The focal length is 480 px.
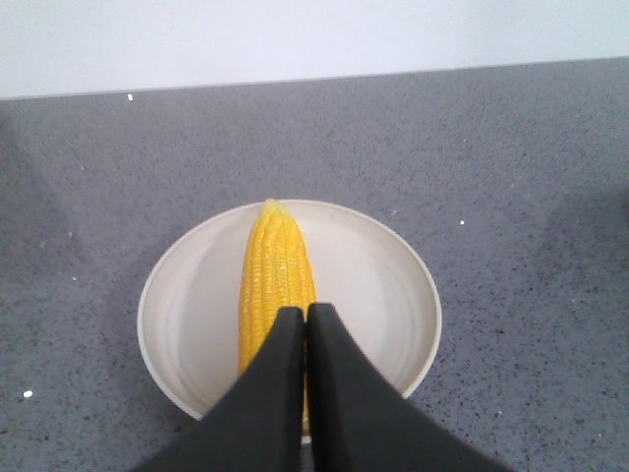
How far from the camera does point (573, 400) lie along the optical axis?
29.5cm

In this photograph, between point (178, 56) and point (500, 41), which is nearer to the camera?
point (178, 56)

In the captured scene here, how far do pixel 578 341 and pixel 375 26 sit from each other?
417 millimetres

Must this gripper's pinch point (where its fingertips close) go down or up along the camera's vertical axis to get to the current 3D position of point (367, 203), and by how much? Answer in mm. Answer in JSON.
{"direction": "up", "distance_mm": 42}

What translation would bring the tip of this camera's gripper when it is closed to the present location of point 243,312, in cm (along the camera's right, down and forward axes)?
(-3.6, 2.8, 17.4)

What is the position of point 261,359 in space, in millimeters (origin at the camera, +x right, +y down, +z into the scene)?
(-8, 27, 94)

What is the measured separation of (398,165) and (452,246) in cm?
11.7

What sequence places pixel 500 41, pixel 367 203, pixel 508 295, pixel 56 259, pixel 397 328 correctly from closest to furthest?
1. pixel 397 328
2. pixel 508 295
3. pixel 56 259
4. pixel 367 203
5. pixel 500 41

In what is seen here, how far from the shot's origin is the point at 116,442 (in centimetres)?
27.7

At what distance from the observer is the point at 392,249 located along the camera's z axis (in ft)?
1.188

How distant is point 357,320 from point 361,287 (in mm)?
28

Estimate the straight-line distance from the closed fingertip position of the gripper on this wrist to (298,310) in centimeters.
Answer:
0.7

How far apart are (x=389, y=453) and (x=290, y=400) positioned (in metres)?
0.024

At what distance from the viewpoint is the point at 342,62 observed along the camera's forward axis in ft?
2.007

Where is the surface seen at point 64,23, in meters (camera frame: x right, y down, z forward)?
(-0.259, -0.210, 0.531)

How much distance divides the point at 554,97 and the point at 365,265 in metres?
0.379

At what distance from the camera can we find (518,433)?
0.922ft

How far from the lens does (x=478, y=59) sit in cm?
63.7

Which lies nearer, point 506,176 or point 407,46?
point 506,176

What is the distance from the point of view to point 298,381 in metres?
0.096

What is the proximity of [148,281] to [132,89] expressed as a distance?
1.151 ft

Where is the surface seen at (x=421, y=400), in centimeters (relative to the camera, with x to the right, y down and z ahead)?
(7.1, 11.1, 29.4)

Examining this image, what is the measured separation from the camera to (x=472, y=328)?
335 mm

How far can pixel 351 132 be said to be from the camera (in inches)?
20.85

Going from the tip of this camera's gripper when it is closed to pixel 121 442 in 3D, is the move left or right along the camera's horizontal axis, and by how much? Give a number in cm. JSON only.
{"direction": "left", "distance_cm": 10.3}

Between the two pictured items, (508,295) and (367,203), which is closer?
(508,295)

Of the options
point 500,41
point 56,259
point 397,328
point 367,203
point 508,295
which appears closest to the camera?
point 397,328
